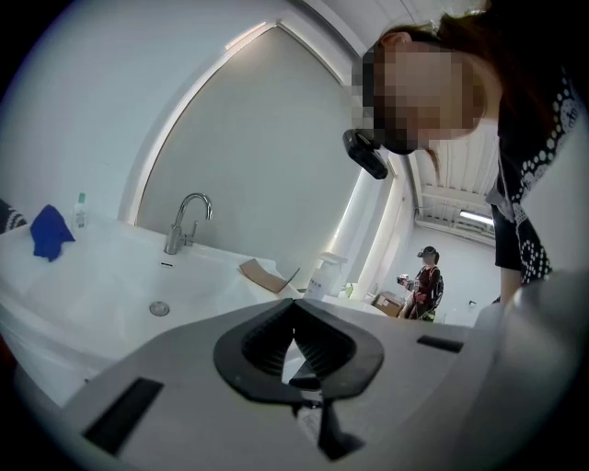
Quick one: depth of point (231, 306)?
Point (231, 306) sits about 484 mm away.
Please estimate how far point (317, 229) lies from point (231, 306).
That's roughly 964 mm.
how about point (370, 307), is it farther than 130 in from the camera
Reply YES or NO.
NO.
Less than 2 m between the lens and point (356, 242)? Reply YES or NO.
YES.
